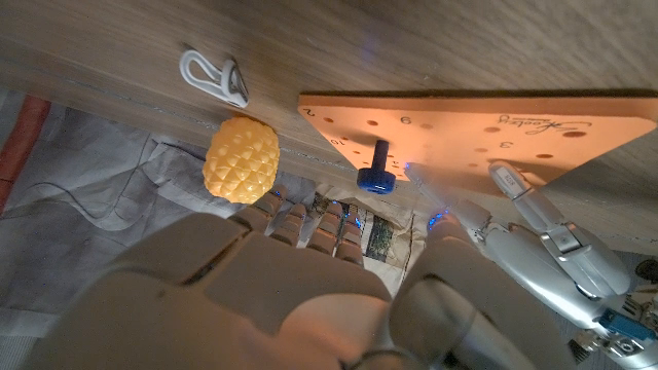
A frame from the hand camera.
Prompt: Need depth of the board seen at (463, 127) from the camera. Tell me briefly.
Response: 0.157 meters from the camera.

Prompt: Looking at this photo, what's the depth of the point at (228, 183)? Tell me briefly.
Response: 0.253 meters.

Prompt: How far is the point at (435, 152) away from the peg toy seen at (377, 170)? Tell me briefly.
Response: About 0.056 meters, straight-line.

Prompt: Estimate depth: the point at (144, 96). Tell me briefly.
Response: 0.290 meters, roughly.

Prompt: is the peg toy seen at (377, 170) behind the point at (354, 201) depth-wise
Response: No

